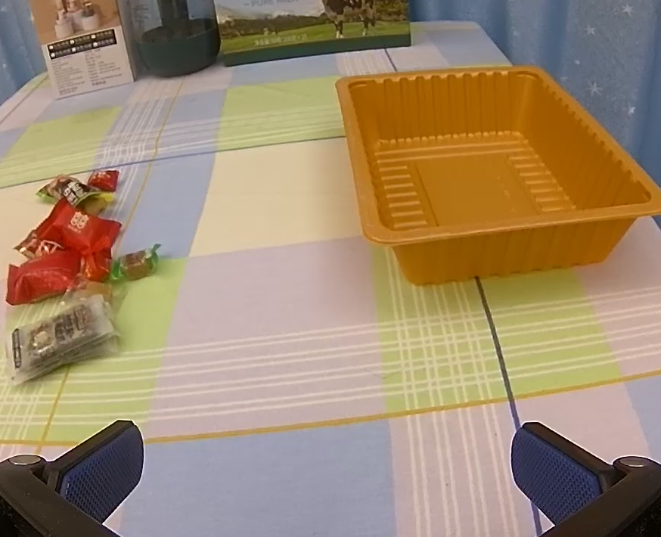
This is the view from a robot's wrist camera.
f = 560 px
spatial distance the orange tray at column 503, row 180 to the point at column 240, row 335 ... 275 mm
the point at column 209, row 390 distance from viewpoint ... 346 mm
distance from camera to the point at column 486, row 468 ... 286 mm
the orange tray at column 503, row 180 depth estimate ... 495 mm
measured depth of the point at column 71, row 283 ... 417 mm
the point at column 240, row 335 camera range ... 379 mm
